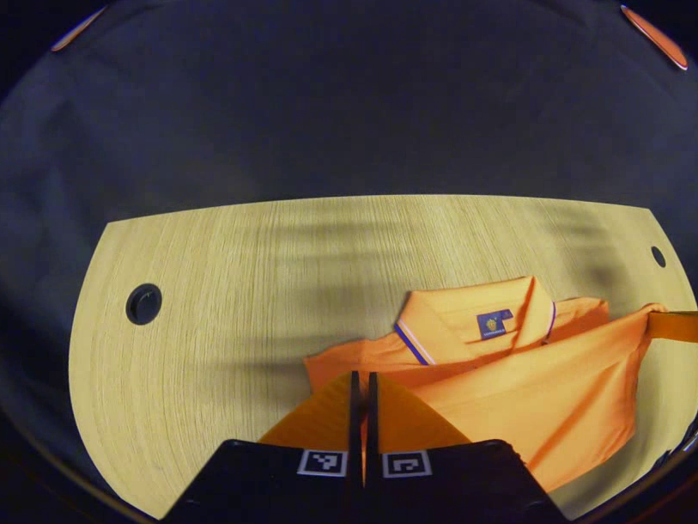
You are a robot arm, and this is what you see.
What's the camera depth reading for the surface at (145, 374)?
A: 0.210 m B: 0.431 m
A: 0.210 m
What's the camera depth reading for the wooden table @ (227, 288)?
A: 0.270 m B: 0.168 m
A: 0.270 m
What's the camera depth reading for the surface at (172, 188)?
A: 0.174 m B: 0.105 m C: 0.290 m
C: 0.290 m
